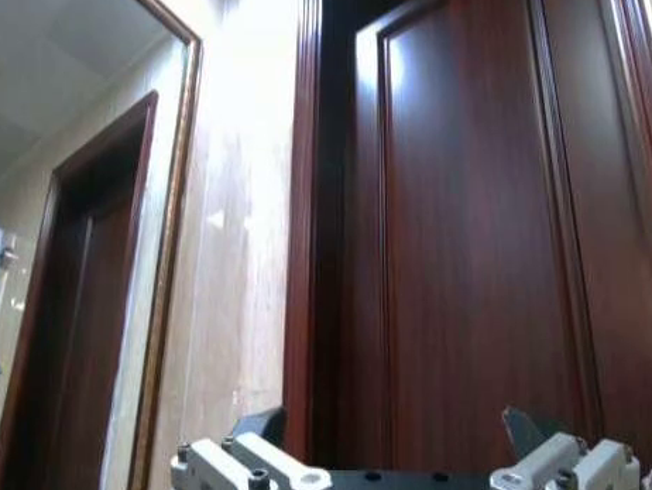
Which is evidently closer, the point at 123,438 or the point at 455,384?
the point at 455,384

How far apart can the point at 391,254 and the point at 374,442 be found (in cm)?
32.3

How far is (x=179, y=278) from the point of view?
52.09 inches

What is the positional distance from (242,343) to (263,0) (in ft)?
2.697

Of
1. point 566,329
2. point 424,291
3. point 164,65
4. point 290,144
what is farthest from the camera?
point 164,65

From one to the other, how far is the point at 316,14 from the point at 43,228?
1.463m

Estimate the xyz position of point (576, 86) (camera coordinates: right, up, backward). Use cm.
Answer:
(50.1, 23.8, -87.5)

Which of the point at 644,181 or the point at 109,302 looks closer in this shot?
the point at 644,181

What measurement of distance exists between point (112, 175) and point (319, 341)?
132.7 cm

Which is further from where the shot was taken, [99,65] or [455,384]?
[99,65]

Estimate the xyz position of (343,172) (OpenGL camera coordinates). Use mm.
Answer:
(50, 143, -1229)

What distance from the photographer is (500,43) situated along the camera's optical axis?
1.023 metres

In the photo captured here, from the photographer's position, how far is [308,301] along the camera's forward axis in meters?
1.043

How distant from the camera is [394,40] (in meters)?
1.237

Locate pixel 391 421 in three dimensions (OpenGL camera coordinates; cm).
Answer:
(14.0, -28.2, -95.5)

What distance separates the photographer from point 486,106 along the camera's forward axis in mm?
1005

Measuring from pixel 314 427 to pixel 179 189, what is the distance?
67.0 cm

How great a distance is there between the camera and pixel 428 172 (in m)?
1.063

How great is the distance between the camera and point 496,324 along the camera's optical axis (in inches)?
33.99

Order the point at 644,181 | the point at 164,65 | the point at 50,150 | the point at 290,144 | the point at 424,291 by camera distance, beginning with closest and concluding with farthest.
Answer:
the point at 644,181, the point at 424,291, the point at 290,144, the point at 164,65, the point at 50,150

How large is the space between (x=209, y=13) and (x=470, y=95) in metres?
0.948

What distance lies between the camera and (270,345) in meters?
1.108

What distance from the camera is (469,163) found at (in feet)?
3.274
